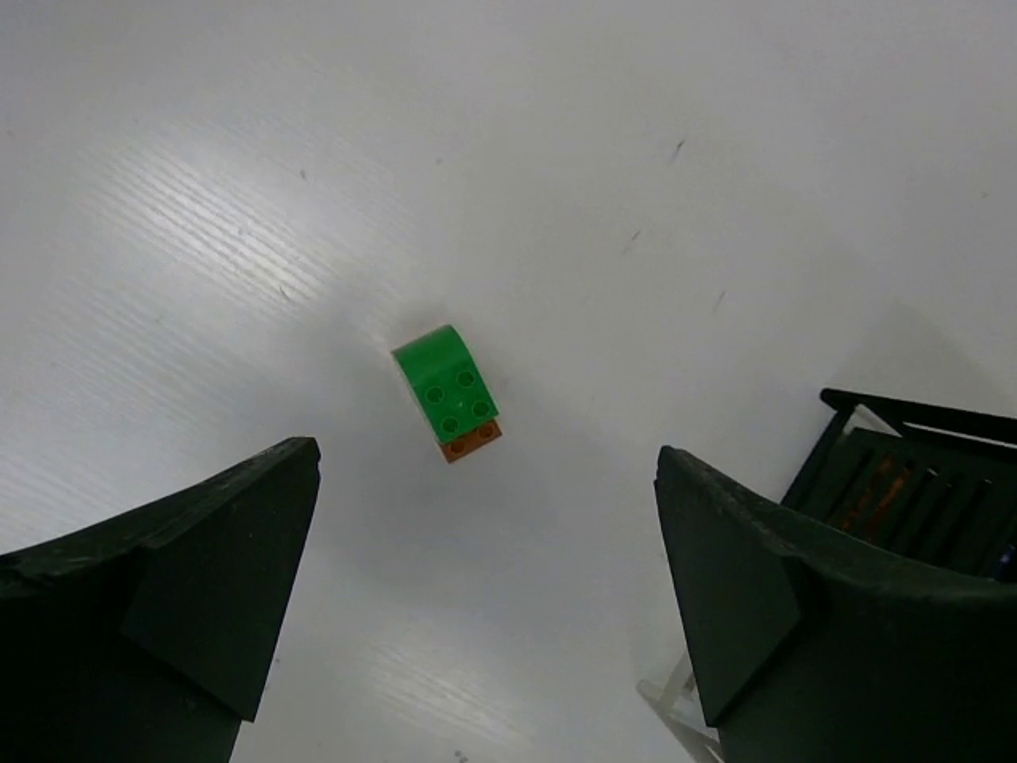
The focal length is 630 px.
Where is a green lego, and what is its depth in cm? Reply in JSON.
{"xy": [447, 382], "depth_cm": 29.0}
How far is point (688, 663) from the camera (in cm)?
37.4
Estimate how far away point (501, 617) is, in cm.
34.2
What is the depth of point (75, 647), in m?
0.068
